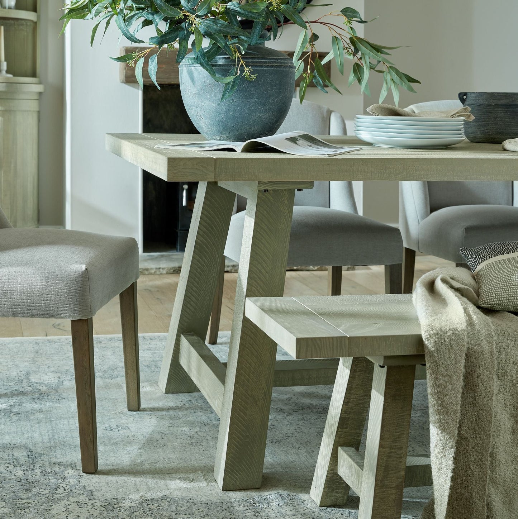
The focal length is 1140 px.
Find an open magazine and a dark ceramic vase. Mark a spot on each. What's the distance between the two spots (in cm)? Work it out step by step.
Open magazine: pixel (271, 142), depth ≈ 260.0 cm
Dark ceramic vase: pixel (245, 100), depth ≈ 279.5 cm
Offset across the image ≈ 13.8 cm
Depth offset = 279.5 - 260.0 = 19.5 cm
Distance = √(offset across the image² + depth offset²) = √(13.8² + 19.5²) = 23.9 cm
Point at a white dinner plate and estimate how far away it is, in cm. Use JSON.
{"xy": [410, 142], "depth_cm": 282.9}
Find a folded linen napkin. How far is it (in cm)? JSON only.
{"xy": [406, 113], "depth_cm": 307.7}
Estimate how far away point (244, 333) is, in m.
2.754
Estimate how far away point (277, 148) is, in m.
2.590
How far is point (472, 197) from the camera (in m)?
4.256
